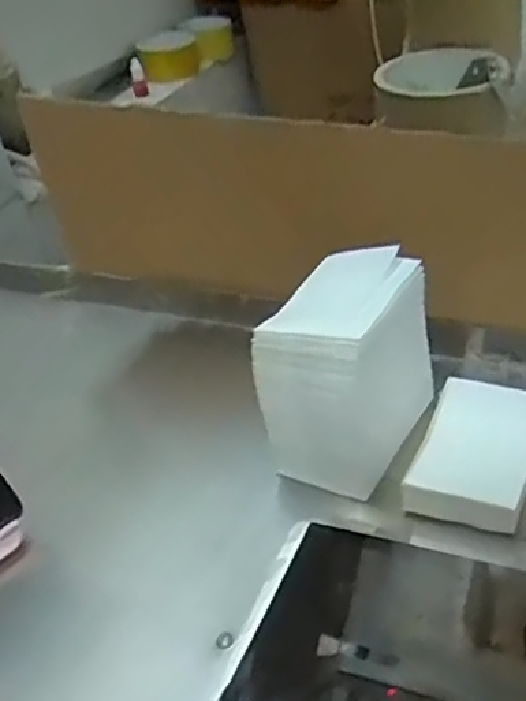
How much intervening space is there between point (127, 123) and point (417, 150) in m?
0.203

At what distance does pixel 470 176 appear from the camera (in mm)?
495

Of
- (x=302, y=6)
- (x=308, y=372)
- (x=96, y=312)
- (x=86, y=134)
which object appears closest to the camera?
(x=308, y=372)

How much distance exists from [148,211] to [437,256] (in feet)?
0.716

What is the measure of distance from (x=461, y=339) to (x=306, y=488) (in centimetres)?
17.1

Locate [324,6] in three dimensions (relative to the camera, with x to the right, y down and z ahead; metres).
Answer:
(0.086, -0.463, 1.105)

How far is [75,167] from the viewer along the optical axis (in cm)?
60.3

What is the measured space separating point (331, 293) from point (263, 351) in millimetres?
53

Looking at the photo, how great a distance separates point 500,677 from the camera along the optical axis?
19.98 inches

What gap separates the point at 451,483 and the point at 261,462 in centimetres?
13.0

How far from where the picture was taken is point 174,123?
547mm

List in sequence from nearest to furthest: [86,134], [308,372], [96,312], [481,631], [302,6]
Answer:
[308,372] → [481,631] → [86,134] → [96,312] → [302,6]

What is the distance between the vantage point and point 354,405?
0.438 metres

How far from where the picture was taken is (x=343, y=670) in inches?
21.78

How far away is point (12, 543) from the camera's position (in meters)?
0.487

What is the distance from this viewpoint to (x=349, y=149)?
498 mm

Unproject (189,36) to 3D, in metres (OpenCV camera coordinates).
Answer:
(-0.107, -0.466, 1.230)

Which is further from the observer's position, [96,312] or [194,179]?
[96,312]

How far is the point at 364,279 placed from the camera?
46.0cm

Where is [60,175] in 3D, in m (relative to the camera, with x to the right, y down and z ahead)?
(-0.152, -0.130, 0.617)

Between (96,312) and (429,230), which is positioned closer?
(429,230)

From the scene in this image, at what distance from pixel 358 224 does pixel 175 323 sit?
0.178m
